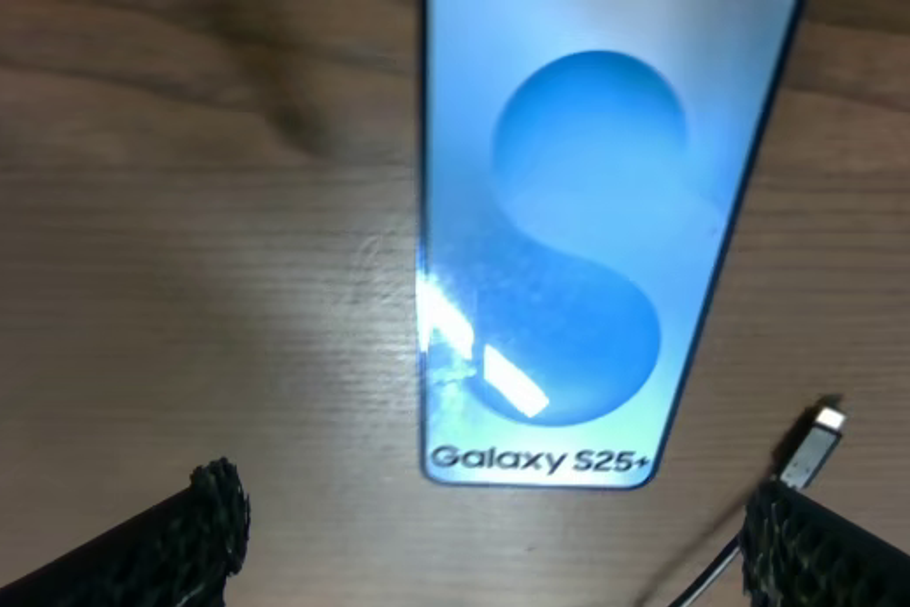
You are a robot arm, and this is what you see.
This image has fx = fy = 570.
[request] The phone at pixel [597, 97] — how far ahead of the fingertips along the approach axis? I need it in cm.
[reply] 5.8
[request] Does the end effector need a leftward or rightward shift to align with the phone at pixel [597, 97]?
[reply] right
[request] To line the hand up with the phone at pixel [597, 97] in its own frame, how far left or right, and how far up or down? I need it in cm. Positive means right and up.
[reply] 2.3, 6.1
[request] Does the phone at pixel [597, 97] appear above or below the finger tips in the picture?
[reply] above
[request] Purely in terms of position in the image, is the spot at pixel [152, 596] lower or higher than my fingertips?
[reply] lower
